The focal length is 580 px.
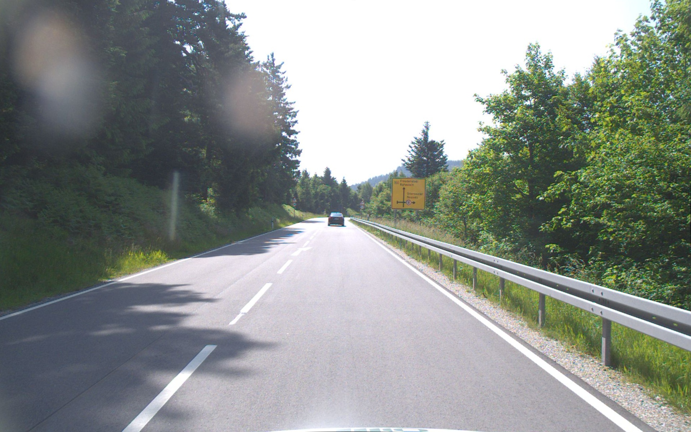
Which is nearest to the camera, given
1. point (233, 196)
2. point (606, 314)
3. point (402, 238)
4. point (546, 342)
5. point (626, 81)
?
point (606, 314)

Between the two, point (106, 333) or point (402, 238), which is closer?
point (106, 333)

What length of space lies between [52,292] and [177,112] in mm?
26760

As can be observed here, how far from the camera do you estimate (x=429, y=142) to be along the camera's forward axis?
72.5 m

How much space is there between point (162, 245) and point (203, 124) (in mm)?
16202

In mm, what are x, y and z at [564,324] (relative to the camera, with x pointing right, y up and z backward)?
(2740, -1368, -7468)

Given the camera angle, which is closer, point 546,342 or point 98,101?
point 546,342

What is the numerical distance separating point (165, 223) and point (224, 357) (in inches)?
857

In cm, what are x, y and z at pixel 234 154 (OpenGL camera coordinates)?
(-893, 424, -4428)

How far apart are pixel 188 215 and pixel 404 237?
13017 mm

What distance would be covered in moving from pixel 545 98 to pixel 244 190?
97.0 ft

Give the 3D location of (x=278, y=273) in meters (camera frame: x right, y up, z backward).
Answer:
(-1.77, -1.43, -14.22)

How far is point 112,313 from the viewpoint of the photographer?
29.1 feet

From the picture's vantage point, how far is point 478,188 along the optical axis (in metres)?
29.5

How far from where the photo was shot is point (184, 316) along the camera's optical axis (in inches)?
332

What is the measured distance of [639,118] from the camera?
16.7 meters

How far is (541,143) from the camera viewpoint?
2453 centimetres

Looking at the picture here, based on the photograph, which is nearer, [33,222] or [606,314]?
[606,314]

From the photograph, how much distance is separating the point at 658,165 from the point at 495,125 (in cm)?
1433

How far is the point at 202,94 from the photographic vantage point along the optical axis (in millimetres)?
40796

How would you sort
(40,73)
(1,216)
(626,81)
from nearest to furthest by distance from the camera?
(1,216), (626,81), (40,73)

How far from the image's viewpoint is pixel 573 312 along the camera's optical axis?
7646 mm

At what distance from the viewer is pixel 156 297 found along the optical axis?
10.4 meters
